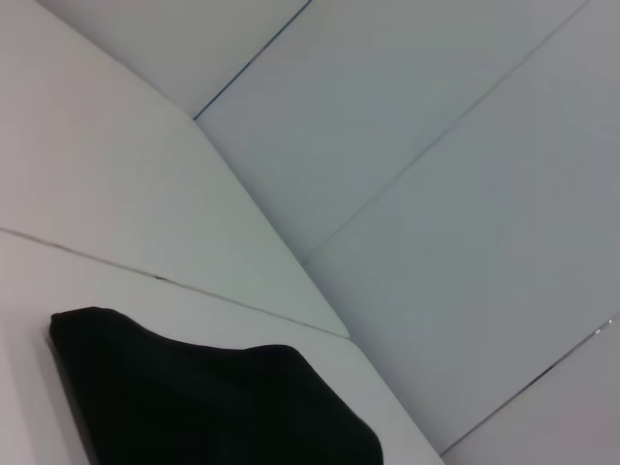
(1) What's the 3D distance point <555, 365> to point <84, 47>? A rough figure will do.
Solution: 82 centimetres.
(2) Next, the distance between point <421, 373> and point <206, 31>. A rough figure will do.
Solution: 67 centimetres.
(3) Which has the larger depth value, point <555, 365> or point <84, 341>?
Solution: Point <555, 365>.
